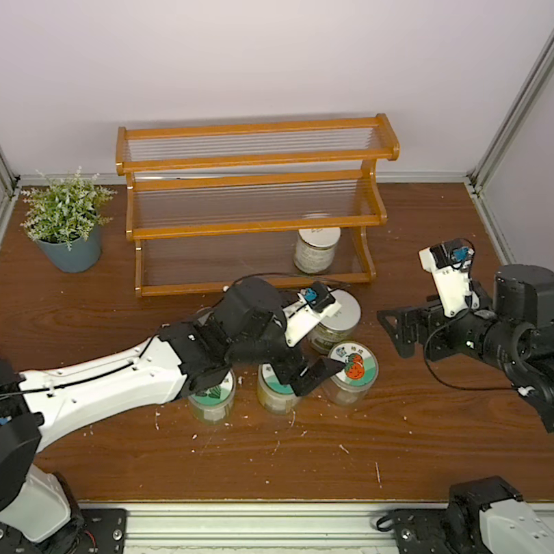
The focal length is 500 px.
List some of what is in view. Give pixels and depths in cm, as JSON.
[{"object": "potted green plant", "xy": [65, 218], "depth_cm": 96.5}]
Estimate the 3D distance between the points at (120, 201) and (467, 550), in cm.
78.7
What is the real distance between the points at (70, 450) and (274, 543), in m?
0.361
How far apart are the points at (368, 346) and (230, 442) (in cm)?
28.7
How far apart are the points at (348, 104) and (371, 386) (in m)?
0.604
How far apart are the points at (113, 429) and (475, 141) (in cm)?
102.3
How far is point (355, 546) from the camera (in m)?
0.742
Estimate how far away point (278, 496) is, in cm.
79.4
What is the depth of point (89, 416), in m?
0.494
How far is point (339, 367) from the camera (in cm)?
71.9
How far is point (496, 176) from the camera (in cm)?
122.4
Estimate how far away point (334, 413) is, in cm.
86.7
